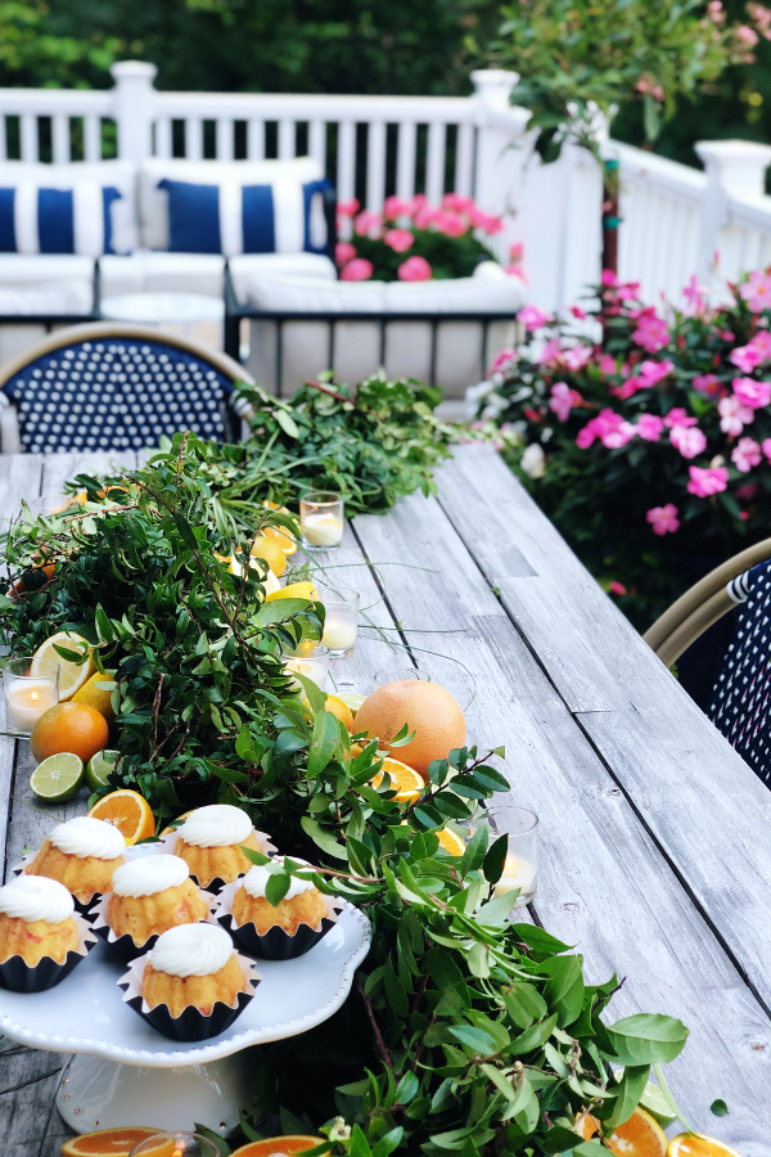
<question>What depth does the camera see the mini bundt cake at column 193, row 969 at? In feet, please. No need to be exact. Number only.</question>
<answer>4</answer>
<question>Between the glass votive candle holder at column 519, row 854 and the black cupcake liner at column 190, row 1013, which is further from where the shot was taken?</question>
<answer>glass votive candle holder</answer>
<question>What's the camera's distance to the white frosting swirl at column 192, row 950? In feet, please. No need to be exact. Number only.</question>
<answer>4</answer>
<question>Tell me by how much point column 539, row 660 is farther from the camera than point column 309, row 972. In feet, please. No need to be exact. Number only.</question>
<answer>2</answer>
